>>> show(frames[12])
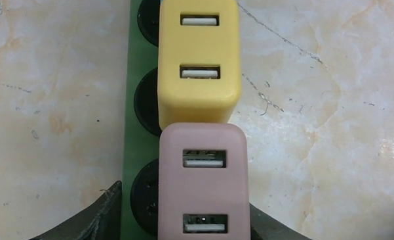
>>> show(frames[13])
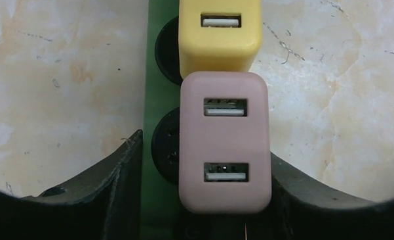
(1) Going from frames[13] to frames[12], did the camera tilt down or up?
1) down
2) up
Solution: 2
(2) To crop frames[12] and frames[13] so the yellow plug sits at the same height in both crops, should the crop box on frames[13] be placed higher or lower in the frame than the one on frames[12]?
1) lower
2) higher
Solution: 2
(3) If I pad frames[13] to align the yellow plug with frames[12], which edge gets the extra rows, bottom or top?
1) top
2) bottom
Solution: 1
